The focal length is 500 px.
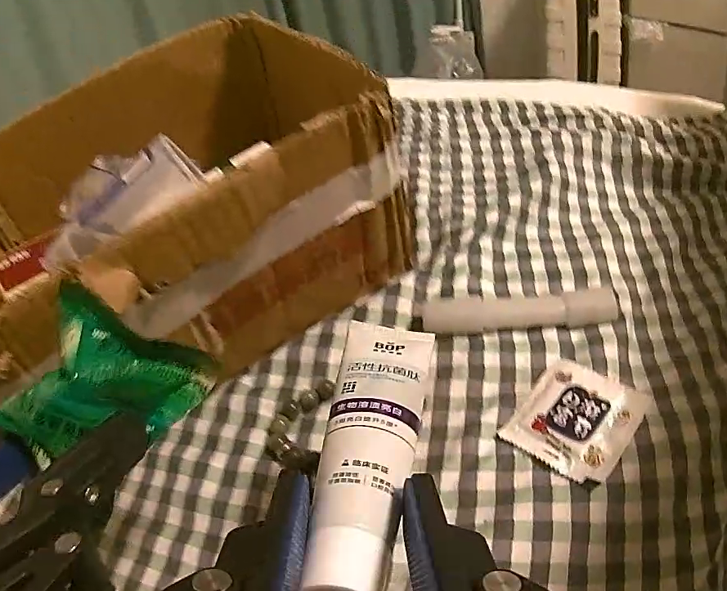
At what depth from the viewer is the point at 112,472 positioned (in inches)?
5.22

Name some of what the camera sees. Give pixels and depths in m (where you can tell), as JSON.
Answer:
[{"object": "checked cloth", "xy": [641, 216], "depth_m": 0.353}, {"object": "box", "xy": [273, 265], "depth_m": 0.270}, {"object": "green sachets", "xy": [109, 371], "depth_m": 0.149}, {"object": "white cylinder", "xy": [519, 309], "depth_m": 0.298}, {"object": "purple band", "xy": [375, 408]}]

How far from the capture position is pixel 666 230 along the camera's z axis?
1.109 feet

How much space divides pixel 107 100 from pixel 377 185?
0.24 m

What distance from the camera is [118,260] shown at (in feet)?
0.65

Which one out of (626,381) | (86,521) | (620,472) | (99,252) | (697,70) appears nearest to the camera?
(86,521)

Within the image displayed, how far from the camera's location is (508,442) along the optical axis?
0.25 m

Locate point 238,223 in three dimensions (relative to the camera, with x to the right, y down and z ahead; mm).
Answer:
(-58, -34, 229)

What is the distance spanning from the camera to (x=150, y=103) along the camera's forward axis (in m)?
0.38

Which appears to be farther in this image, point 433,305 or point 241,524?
point 433,305

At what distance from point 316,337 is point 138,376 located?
0.565ft

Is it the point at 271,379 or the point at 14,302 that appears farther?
the point at 271,379

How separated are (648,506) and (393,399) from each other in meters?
0.16

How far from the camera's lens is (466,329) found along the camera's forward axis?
30.1cm

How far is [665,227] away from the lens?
0.34 m

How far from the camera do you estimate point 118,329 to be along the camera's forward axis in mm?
155

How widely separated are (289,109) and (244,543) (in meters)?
0.37

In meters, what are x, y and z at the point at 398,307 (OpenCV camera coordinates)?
(0.022, 0.008, 0.322)
